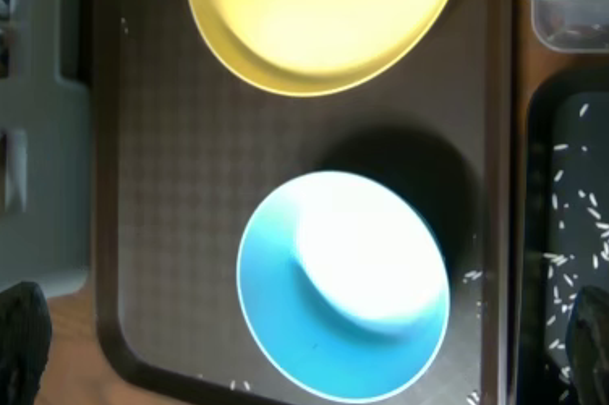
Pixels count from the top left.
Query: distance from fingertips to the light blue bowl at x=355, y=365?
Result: Right now, the light blue bowl at x=355, y=365 is 22.4 centimeters from the gripper tips.
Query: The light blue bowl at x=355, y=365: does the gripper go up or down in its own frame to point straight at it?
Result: In gripper coordinates, pointing straight at the light blue bowl at x=355, y=365 requires the gripper to move down.
